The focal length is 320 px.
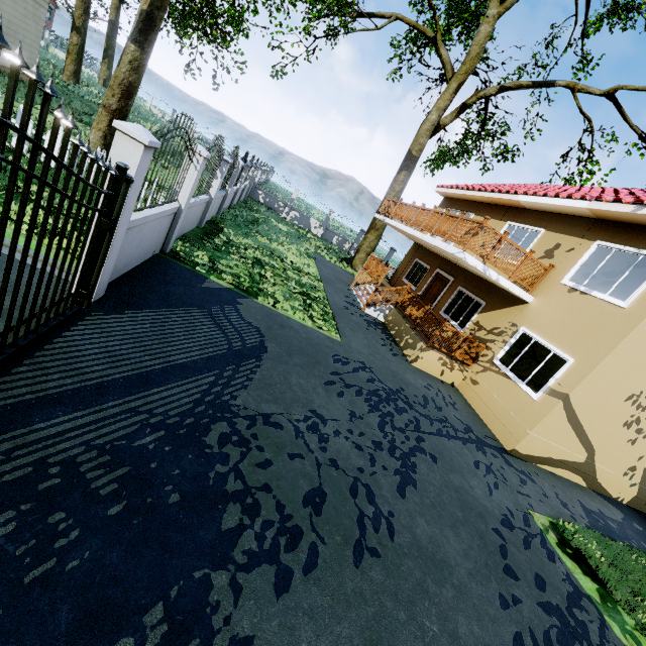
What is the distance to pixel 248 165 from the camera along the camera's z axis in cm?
1591

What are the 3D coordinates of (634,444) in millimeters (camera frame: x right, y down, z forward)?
(8714, 3404, 9039)

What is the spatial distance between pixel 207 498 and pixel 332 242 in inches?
1020

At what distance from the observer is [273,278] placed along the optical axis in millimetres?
10781

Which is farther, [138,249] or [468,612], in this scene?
[138,249]

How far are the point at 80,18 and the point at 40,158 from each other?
74.0ft

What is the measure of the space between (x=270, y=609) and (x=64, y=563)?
63.8 inches

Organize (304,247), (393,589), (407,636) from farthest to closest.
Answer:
(304,247)
(393,589)
(407,636)

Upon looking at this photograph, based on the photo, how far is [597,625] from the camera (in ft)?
15.5

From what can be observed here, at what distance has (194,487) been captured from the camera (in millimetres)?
3281

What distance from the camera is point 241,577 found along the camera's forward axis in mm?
2814

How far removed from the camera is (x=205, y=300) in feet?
22.6

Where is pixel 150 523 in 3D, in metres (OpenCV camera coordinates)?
(-1.49, 1.74, 2.80)

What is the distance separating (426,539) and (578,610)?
2762 mm

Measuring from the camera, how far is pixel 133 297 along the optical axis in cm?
557

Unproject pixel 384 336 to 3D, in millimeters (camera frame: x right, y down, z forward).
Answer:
(2261, 505, 11961)

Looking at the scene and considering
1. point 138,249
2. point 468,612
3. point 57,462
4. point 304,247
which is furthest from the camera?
point 304,247

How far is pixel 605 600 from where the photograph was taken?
5379 mm

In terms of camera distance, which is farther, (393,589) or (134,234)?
(134,234)

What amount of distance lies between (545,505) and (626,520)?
14.0 ft

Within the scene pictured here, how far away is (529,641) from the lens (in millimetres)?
3842

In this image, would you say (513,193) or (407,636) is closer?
(407,636)

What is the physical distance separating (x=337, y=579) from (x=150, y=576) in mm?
1771
